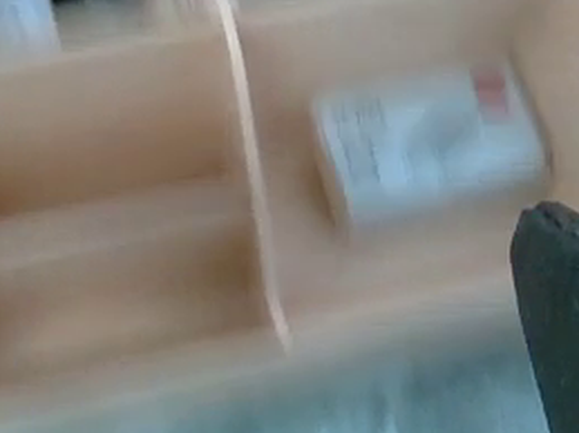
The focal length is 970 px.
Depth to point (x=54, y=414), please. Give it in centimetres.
21.8 centimetres
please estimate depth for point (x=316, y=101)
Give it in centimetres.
24.8 centimetres
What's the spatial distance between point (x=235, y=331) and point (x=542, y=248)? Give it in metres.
0.122 metres
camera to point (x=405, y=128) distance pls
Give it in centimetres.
24.6 centimetres
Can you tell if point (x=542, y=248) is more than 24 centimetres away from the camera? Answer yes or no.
no
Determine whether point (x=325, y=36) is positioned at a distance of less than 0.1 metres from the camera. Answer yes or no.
no
